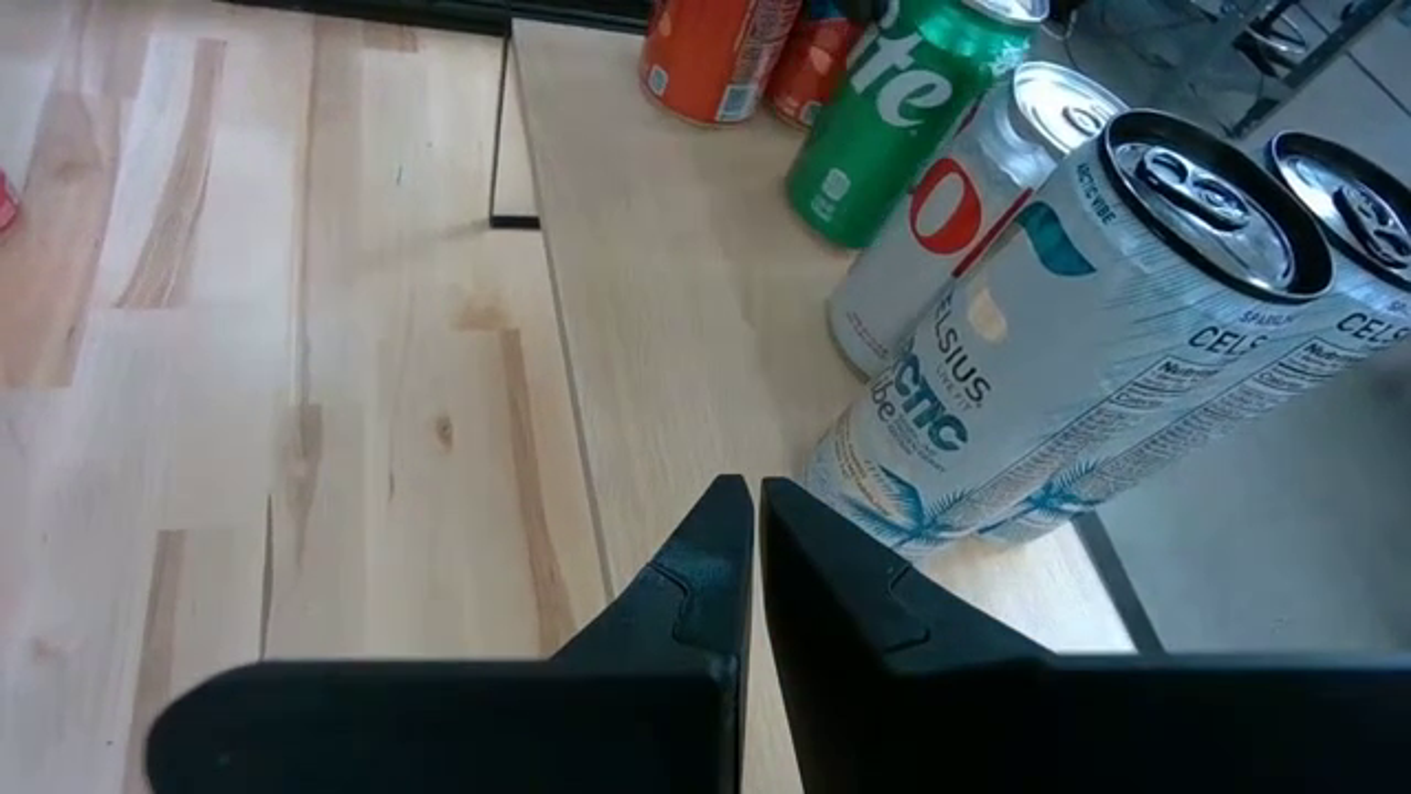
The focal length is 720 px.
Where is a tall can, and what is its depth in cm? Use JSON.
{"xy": [1158, 263], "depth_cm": 13.4}
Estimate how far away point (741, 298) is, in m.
0.308
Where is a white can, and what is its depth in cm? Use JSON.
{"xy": [1354, 323], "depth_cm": 16.2}
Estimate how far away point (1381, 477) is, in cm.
200.3
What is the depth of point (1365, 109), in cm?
311.6
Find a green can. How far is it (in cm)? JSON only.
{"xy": [942, 45], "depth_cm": 25.8}
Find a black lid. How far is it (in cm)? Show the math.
Position in the image: (1218, 208)
Opposite edges: (1112, 124), (1322, 292)
Size in pixels = sqrt((1322 - 1112)**2 + (292 - 124)**2) = 269 px
Actual size ~ 5.3 cm
Distance from the camera = focal length * actual size / size in pixels = 720 * 5.3 / 269 = 14.2 cm
